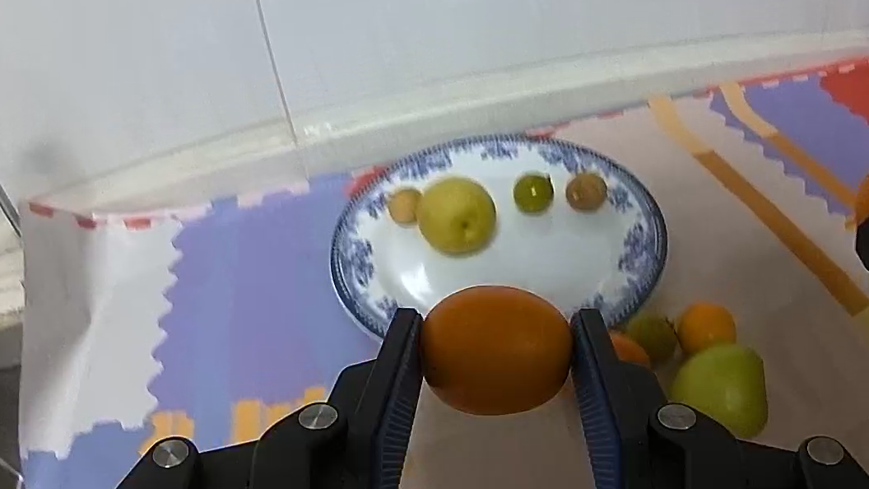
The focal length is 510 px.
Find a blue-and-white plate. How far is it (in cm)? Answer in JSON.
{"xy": [605, 260], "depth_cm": 30.9}
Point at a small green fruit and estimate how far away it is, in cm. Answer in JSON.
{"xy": [723, 383], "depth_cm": 19.2}
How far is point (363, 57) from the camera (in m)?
0.37
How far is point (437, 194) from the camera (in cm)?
30.9
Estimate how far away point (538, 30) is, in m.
0.40
